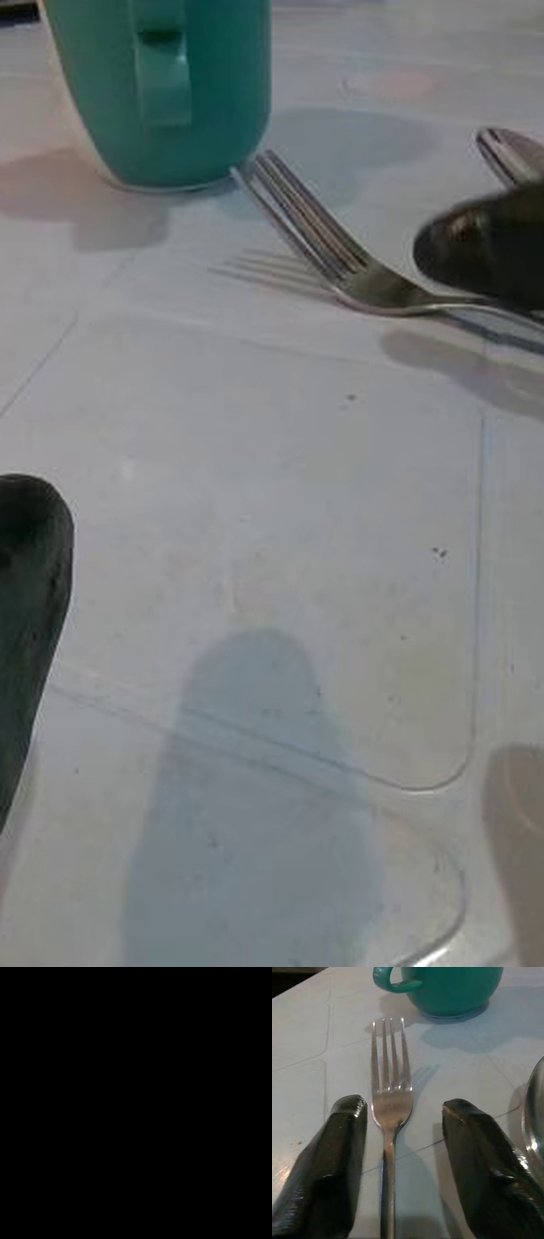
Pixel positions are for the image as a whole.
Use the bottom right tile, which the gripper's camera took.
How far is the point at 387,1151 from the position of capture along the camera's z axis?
0.344ft

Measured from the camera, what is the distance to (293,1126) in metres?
0.123

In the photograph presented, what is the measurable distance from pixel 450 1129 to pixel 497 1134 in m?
0.031

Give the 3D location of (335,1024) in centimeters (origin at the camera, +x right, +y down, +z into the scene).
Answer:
(-6.4, -6.9, 19.5)

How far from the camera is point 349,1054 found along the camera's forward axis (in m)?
0.162

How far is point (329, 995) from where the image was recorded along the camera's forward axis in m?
0.247

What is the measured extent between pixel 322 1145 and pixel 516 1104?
0.096 meters

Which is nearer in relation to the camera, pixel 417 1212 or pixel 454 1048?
pixel 417 1212

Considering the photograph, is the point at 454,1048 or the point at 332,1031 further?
the point at 332,1031

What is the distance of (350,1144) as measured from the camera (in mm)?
69

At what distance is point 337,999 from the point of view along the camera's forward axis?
236 mm

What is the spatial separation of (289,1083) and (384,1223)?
11.0 centimetres

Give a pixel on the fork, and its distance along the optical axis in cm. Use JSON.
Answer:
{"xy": [390, 1100], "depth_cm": 12.6}

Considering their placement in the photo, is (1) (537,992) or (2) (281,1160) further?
(1) (537,992)

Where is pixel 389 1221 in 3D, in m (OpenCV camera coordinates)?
(-0.007, 0.045, 0.086)

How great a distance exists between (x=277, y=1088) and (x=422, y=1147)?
4.14 inches

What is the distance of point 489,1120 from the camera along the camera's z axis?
3.15 inches

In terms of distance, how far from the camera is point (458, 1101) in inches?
4.43
